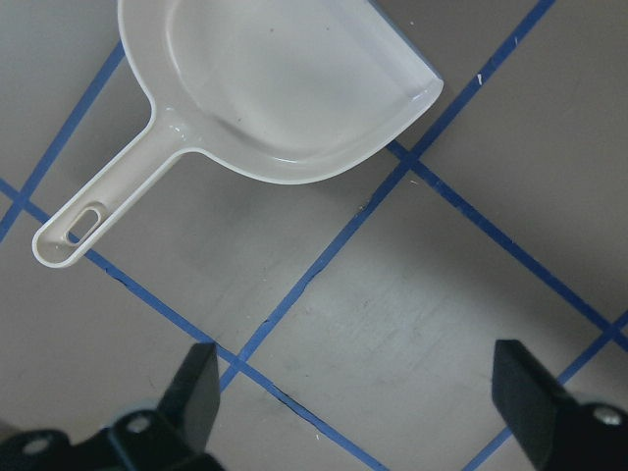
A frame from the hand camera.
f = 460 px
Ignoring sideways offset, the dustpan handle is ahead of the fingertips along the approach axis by 0.171 m.
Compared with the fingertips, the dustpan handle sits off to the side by 0.146 m to the left.
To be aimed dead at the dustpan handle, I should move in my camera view up.
